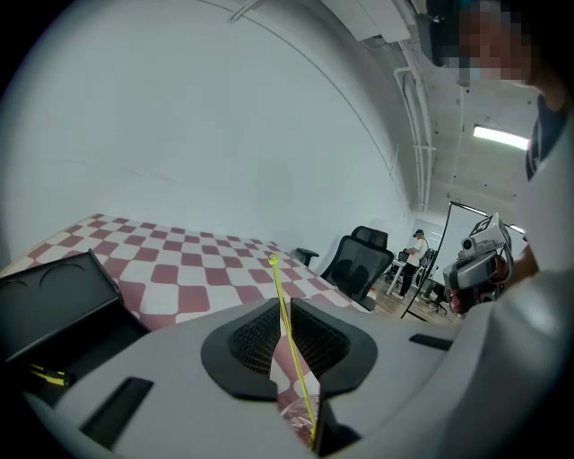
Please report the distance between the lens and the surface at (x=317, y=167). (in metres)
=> 0.920 metres.
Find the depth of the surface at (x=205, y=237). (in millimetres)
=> 584 millimetres.
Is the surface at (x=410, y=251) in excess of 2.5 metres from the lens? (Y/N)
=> Y.
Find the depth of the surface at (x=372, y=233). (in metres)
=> 1.133 metres.
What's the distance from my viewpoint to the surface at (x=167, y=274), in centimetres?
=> 26.6 centimetres.
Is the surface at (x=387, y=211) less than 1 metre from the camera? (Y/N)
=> N.
